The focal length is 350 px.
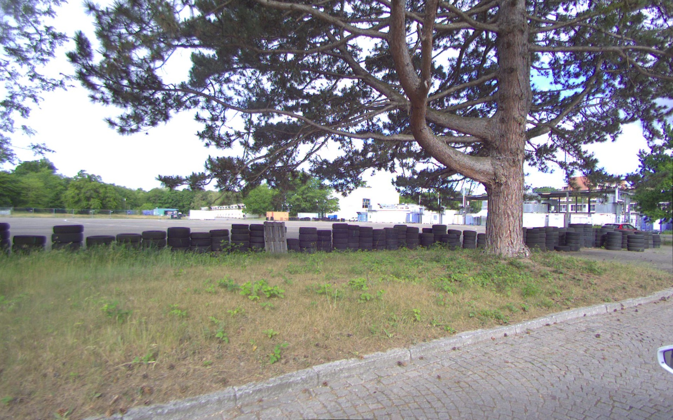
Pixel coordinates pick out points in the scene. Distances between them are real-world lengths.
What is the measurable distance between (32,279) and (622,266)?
41.9 feet

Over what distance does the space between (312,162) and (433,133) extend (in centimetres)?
492

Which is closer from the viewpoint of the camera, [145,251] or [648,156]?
[145,251]

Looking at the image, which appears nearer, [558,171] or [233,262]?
[233,262]

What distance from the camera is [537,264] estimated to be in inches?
329

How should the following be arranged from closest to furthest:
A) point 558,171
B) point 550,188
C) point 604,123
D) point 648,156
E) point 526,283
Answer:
point 526,283
point 558,171
point 604,123
point 648,156
point 550,188

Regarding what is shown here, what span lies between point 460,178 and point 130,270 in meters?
11.2

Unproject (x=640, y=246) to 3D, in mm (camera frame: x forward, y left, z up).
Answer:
(18449, -16107, -1724)

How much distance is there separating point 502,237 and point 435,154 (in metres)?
2.94

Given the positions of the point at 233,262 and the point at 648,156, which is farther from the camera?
the point at 648,156

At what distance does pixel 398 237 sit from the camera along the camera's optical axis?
14.9m

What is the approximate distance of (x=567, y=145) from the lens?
13.4m

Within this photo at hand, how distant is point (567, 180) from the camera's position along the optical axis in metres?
12.4

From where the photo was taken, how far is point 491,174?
373 inches

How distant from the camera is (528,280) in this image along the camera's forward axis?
6.87m

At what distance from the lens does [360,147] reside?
12.5 meters

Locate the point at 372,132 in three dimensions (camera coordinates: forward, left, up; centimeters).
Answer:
(946, -91, 210)

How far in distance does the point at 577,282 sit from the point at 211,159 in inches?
340

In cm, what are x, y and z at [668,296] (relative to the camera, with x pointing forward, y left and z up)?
(712, -679, -166)

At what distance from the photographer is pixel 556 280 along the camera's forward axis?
716 centimetres

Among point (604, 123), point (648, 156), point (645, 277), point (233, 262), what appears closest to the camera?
point (233, 262)

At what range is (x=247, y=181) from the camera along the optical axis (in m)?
9.59

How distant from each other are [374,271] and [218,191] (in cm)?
472
